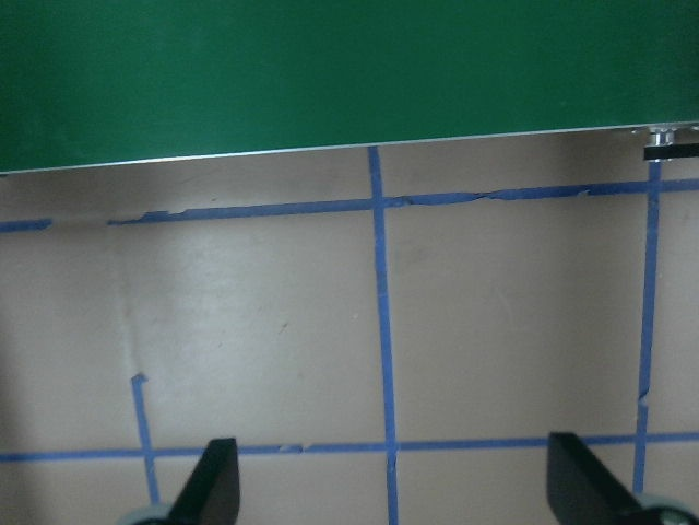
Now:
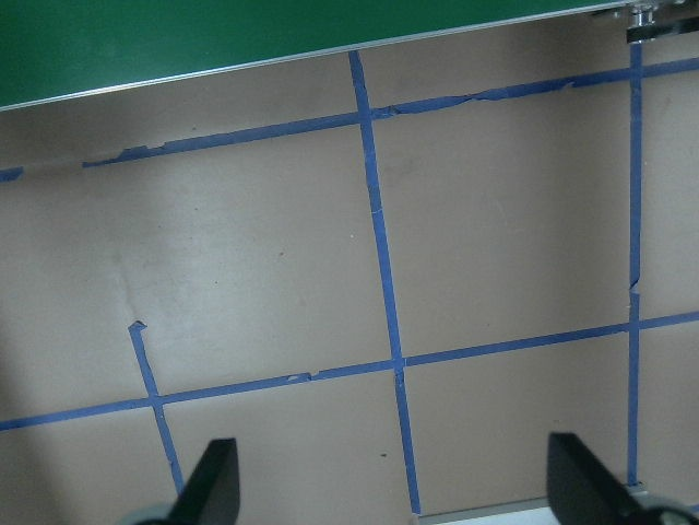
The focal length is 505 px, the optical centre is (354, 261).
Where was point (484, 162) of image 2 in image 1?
[493, 258]
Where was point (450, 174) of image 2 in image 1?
[458, 266]
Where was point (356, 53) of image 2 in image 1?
[375, 143]
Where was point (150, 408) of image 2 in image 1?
[141, 460]
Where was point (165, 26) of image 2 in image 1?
[192, 113]
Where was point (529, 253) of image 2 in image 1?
[533, 352]
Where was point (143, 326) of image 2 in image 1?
[145, 380]
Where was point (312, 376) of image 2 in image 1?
[304, 449]
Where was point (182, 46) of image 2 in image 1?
[206, 132]
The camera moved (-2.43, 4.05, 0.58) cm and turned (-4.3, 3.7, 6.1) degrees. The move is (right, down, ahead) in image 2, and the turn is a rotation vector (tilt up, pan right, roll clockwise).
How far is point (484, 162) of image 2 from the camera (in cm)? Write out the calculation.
In image 1: (493, 258)
Lens distortion: small
Without the rotation = (493, 258) rotated by (4.3, -3.7, -6.1) degrees = (456, 208)
Parallax in y = 208 - 162 = 46 px
Pixels from centre = 208 - 261 = -53 px
Depth = (focal length * move down - pixels from centre * move ahead) / parallax = (505 * 4.05 - (-53) * 0.58) / 46 = (2045.25 - (-30.74)) / 46 = 2075.99 / 46 = 45.1 cm
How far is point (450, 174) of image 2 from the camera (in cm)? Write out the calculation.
In image 1: (458, 266)
Lens distortion: small
Without the rotation = (458, 266) rotated by (4.3, -3.7, -6.1) degrees = (423, 219)
Parallax in y = 219 - 174 = 45 px
Pixels from centre = 219 - 261 = -42 px
Depth = (focal length * move down - pixels from centre * move ahead) / parallax = (505 * 4.05 - (-42) * 0.58) / 45 = (2045.25 - (-24.36)) / 45 = 2069.61 / 45 = 46.0 cm
